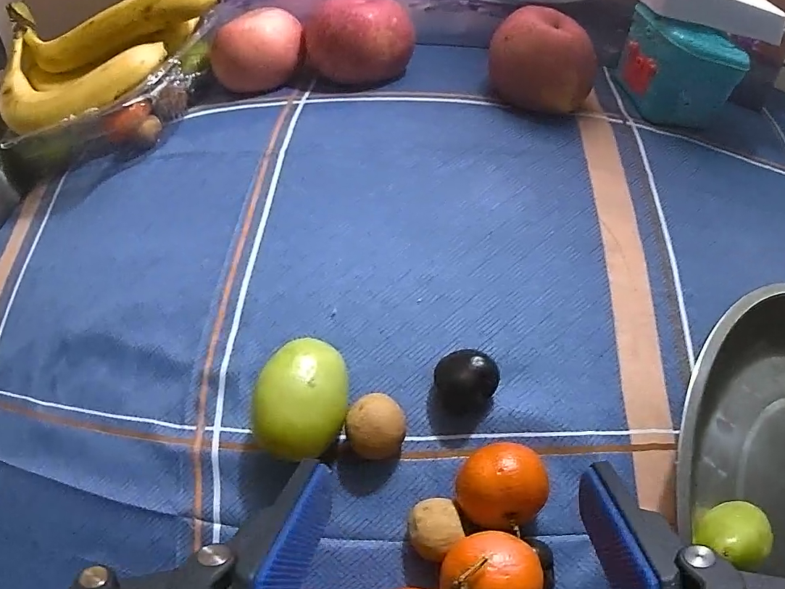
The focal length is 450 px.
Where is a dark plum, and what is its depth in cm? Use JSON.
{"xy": [466, 380], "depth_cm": 18.1}
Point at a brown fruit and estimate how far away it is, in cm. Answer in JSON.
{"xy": [375, 425], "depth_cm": 16.9}
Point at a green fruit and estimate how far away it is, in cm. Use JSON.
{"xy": [299, 396], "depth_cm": 15.8}
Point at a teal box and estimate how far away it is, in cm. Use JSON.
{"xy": [683, 69], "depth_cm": 23.7}
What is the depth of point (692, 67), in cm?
23.2
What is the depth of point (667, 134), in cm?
28.3
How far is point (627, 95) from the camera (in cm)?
30.2
